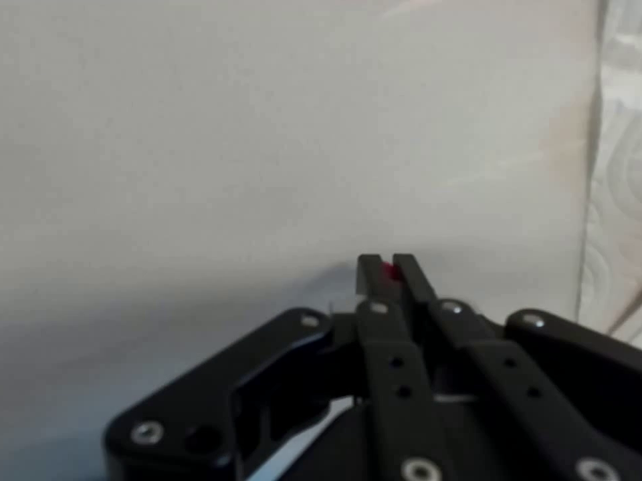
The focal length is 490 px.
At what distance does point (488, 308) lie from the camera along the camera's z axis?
7.84 inches

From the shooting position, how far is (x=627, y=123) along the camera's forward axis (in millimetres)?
163

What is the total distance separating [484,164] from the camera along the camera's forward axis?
0.553 feet

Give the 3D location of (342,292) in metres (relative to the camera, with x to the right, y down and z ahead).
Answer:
(0.008, 0.020, 0.192)

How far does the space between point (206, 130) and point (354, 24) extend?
0.06m

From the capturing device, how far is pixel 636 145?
0.17 metres

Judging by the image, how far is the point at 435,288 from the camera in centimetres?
19.3

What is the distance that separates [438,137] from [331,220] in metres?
0.05

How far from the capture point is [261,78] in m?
0.15

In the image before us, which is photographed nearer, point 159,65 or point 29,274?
point 159,65

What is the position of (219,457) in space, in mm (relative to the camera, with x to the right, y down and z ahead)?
(-18, 38, 85)

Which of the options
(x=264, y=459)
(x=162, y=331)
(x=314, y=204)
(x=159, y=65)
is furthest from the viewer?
(x=162, y=331)

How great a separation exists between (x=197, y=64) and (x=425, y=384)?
114 mm

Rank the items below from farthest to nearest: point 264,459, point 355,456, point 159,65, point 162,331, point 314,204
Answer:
point 162,331 → point 314,204 → point 159,65 → point 264,459 → point 355,456

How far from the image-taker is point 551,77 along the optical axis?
0.510 ft

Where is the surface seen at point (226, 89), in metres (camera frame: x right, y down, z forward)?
(-0.030, -0.047, 0.152)

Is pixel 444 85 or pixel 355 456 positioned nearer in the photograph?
pixel 355 456

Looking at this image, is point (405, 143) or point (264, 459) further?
point (405, 143)

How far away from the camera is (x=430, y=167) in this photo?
0.551 ft

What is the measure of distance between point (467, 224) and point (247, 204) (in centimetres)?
7.9

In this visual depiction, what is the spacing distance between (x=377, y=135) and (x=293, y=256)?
0.05 metres

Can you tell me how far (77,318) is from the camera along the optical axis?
192mm

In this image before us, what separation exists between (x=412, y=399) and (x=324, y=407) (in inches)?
1.74
